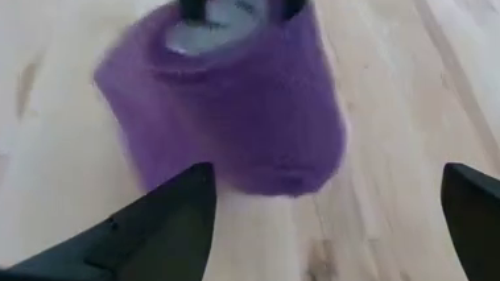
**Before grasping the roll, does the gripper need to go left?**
yes

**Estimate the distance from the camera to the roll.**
I'd say 10.6 centimetres.

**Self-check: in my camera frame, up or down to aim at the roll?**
Direction: up.

